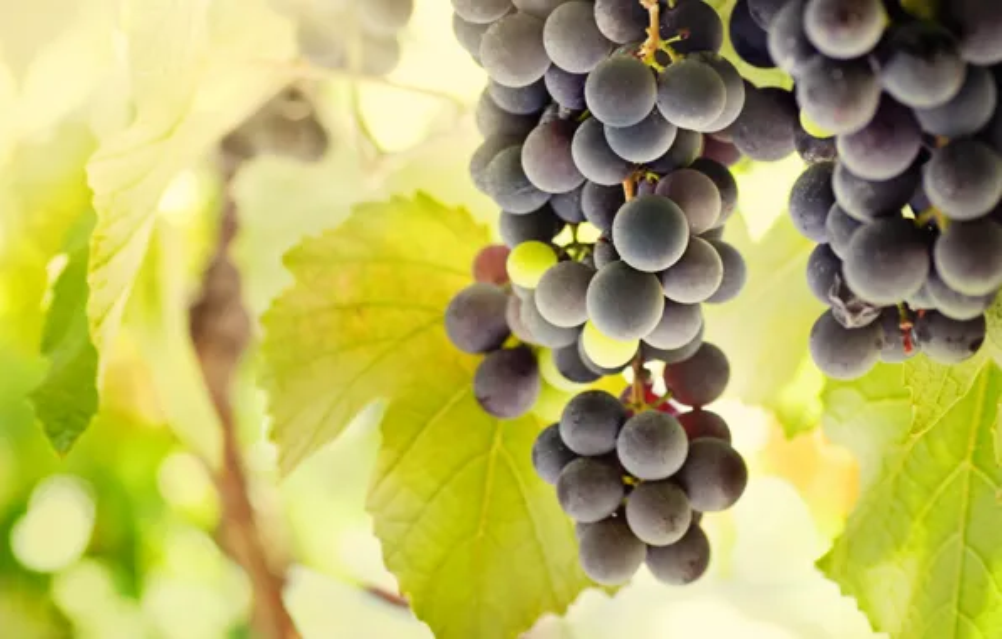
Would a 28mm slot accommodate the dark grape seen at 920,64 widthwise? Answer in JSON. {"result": true}
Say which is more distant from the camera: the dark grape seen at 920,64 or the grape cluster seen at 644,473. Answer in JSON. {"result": "grape cluster"}
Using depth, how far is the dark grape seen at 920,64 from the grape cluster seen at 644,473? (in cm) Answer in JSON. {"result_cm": 11}
